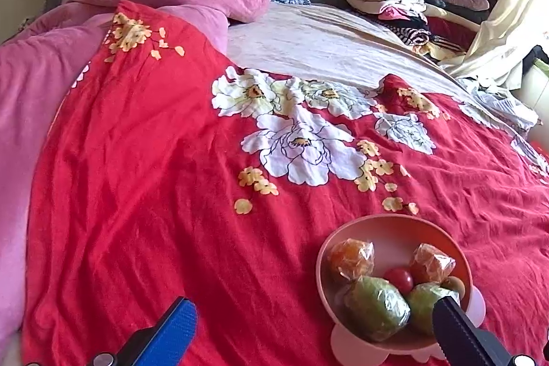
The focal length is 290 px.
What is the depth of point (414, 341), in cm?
21.7
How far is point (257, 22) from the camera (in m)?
0.877
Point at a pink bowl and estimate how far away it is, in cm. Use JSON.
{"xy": [396, 236], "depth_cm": 28.1}
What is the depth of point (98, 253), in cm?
20.7
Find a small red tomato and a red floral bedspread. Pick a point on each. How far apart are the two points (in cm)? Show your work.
Small red tomato: at (401, 277), depth ≈ 24.3 cm
Red floral bedspread: at (200, 178), depth ≈ 28.8 cm
Offset in the image plane ≈ 21.5 cm
Depth offset = 28.8 - 24.3 = 4.5 cm
Straight-line distance = sqrt(offset in the image plane^2 + depth offset^2) = sqrt(21.5^2 + 4.5^2) = 22.0 cm
